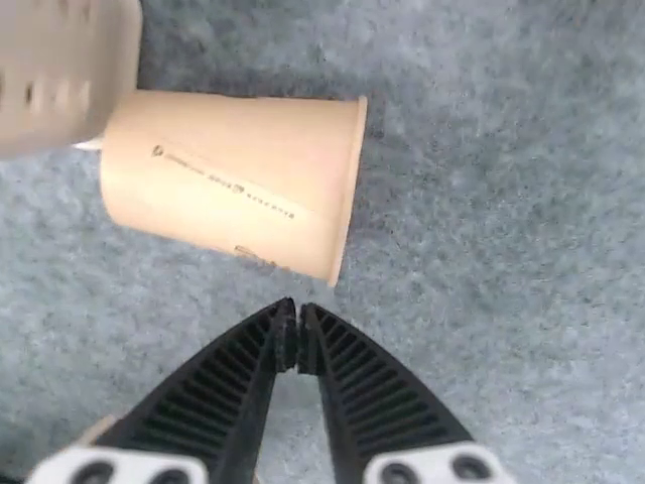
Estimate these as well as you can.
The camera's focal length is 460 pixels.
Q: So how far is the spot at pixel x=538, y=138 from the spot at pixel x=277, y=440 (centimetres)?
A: 20.6 cm
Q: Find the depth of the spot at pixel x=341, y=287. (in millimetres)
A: 232 mm
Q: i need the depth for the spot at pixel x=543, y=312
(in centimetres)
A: 24.6 cm
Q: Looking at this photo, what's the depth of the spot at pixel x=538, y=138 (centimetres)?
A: 22.1 cm
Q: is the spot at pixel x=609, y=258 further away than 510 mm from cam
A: Nope
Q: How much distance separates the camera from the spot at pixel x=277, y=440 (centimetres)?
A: 25.1 cm
